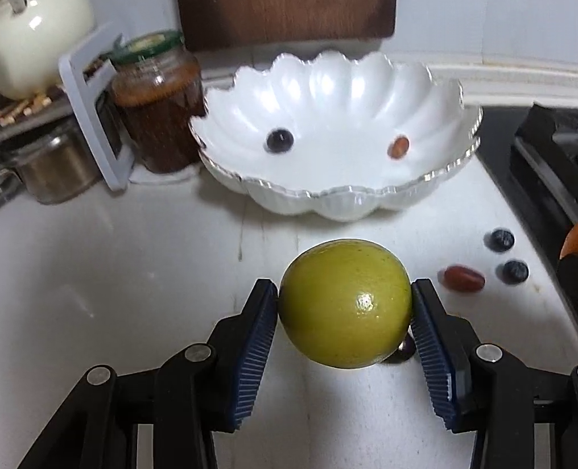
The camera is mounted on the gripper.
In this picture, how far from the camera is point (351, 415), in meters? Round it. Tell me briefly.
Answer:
Looks like 0.19 m.
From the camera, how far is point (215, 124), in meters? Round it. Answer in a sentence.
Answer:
That's 0.34 m.
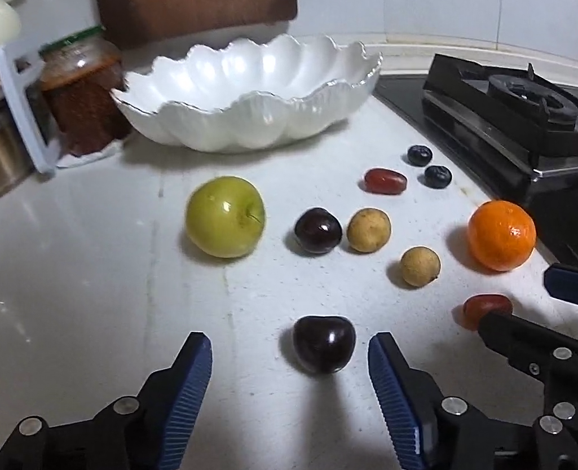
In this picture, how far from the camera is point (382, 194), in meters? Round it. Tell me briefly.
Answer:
Looks like 0.25 m.
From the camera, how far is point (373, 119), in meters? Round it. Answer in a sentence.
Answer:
That's 0.35 m.
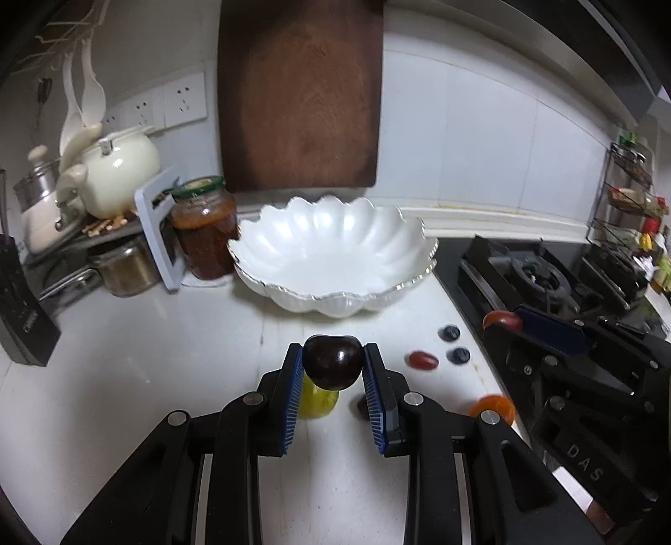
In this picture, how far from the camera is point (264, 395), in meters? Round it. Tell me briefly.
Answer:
Looks like 0.08 m.
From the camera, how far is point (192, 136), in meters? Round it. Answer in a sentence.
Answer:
That's 0.35 m.
